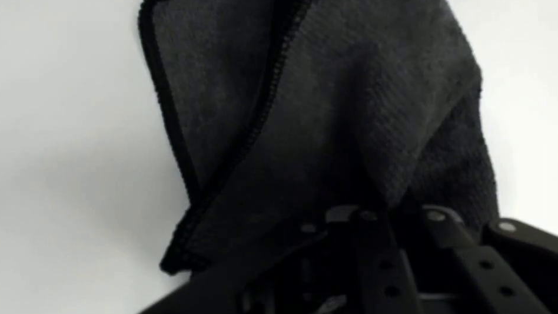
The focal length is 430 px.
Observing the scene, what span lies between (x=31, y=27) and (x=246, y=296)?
0.169m

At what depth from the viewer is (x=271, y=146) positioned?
16.4 centimetres

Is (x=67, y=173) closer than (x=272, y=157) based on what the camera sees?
No

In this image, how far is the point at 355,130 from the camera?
0.145m

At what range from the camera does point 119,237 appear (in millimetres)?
197

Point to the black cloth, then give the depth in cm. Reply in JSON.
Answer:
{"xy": [339, 90], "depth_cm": 14.9}

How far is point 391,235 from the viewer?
11.4 cm

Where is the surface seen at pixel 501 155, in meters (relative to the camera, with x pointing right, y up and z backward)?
(0.102, 0.001, -0.194)

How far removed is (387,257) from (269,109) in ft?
0.255

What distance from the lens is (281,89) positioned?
0.155 metres

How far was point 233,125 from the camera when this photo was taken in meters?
0.180

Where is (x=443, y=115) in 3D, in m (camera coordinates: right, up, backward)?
(0.056, 0.014, -0.145)

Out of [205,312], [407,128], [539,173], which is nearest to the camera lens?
[205,312]

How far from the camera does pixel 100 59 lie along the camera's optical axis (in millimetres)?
196

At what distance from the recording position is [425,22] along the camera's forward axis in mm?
140

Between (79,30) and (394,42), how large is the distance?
140 mm

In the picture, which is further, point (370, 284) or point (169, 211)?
point (169, 211)

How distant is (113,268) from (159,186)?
4.2 centimetres
